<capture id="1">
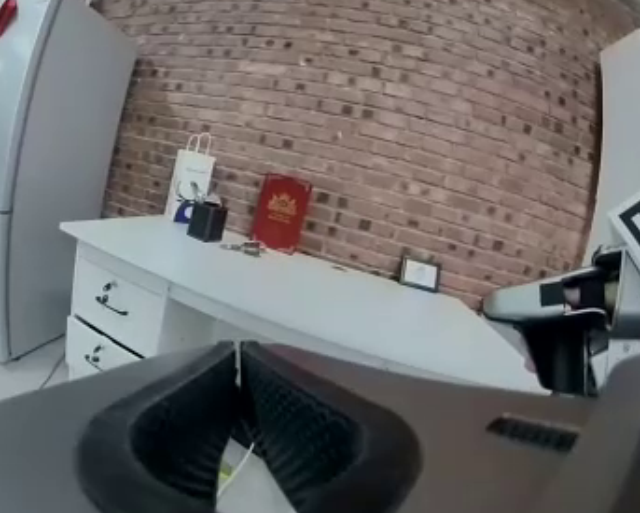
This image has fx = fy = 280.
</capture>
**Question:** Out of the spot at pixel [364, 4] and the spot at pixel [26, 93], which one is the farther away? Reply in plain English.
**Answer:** The spot at pixel [364, 4], it's more distant.

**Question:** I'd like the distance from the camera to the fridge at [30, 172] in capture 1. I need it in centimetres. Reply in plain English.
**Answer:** That's 59.1 cm.

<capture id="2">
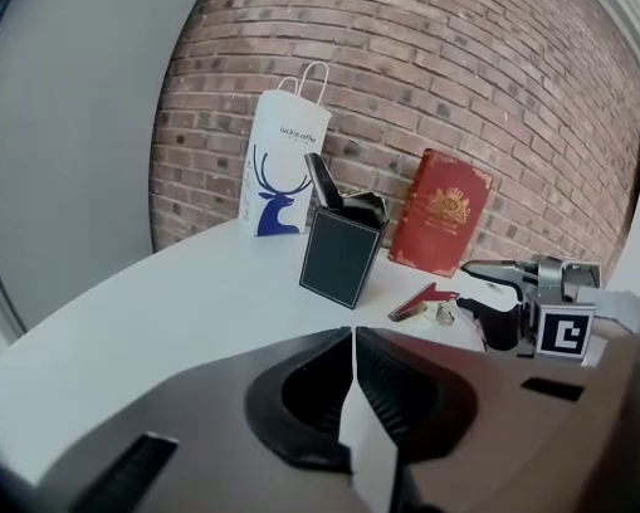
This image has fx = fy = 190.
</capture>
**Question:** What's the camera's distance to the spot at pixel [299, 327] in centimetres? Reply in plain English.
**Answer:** It's about 21.1 cm away.

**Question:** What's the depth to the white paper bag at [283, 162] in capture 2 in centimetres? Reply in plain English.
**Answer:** Maybe 33.4 cm.

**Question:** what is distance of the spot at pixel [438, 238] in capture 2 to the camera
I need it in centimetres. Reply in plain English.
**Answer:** 38.0 cm from the camera.

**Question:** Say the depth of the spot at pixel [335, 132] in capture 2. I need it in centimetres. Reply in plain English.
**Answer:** I'd say 40.8 cm.

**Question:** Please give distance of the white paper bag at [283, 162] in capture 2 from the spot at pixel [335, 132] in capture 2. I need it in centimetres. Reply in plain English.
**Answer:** About 18.0 cm.

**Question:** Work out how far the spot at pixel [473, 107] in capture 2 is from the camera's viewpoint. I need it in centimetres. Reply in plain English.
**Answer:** The depth is 30.5 cm.

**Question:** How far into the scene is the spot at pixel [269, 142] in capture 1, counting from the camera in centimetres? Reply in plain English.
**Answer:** Looks like 103.7 cm.

